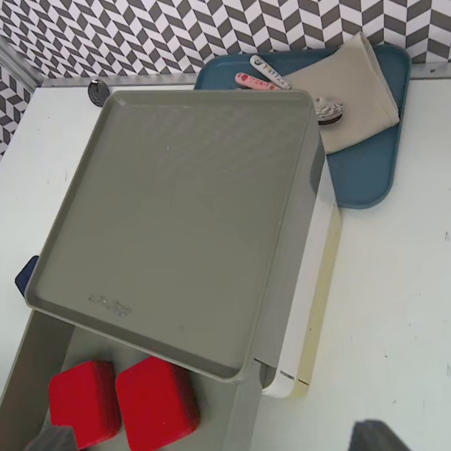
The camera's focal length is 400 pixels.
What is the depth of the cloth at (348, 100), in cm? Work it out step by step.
Actual span ≈ 12.2 cm
Edge pixels: (325, 57), (369, 137)
Span in pixels = sqrt((369 - 325)^2 + (137 - 57)^2) = 91 px
Depth = focal length * actual span / span in pixels = 400 * 12.2 / 91 = 53.6 cm
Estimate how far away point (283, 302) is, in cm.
28.0
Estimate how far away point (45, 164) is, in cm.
71.8
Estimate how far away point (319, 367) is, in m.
0.414
